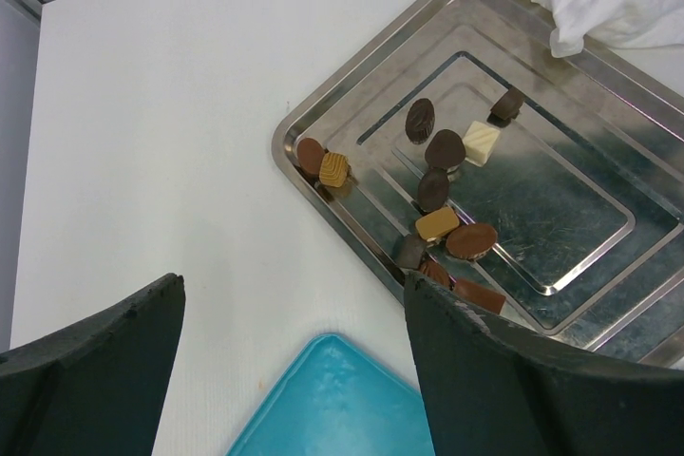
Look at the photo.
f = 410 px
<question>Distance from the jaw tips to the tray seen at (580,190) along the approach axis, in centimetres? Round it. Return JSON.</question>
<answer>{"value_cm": 14}</answer>
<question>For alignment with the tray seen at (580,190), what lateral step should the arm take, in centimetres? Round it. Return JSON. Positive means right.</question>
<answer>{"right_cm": 22}</answer>
